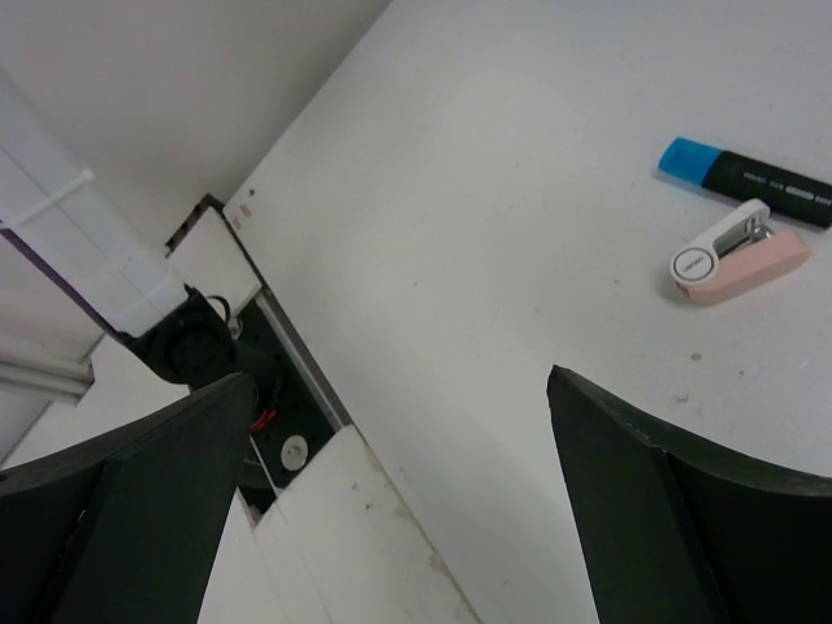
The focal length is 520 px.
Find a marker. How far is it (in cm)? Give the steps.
Pixel: (723, 172)
Edges: (743, 200), (756, 161)
Size in pixels = √((756 - 743)² + (200 - 161)²) = 41 px
Physical size ≈ 2.5 cm
Depth = focal length × physical size / size in pixels = 520 × 2.5 / 41 = 31.7 cm
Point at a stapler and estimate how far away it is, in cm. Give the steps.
Pixel: (735, 256)
Edges: (713, 226), (756, 285)
Size in pixels = √((756 - 713)² + (285 - 226)²) = 73 px
Physical size ≈ 4.1 cm
Depth = focal length × physical size / size in pixels = 520 × 4.1 / 73 = 29.2 cm
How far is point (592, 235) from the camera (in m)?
0.363
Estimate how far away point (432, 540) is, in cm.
35.0
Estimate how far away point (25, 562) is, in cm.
6.4
